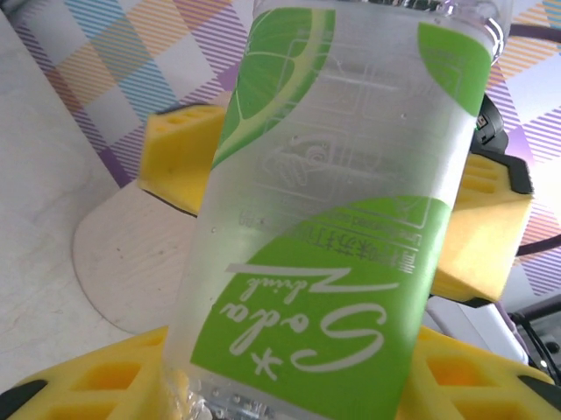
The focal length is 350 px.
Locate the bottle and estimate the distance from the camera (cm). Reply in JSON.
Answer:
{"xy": [334, 201], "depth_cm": 6.0}

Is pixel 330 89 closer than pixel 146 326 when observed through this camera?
Yes

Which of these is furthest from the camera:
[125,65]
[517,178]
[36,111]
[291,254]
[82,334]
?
[125,65]

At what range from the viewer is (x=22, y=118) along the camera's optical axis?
501 mm

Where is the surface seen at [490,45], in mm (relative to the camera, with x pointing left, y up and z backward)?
(-41, 32, -66)

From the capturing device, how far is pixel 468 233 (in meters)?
0.09

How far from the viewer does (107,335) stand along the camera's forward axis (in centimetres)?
45.5

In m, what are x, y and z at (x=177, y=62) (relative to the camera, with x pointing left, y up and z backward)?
(0.182, 0.277, -0.636)

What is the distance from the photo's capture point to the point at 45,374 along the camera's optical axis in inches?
2.52

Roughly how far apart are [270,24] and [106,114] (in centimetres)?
70.7

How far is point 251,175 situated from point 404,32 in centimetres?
3.8

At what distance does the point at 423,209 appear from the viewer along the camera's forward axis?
0.06 meters

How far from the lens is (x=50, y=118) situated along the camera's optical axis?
1.822ft

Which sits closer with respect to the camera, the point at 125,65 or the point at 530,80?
the point at 530,80

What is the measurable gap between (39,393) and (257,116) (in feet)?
0.20

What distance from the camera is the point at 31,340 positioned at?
14.39 inches

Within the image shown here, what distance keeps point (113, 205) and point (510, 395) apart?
1.572 feet

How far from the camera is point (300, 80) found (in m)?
0.07
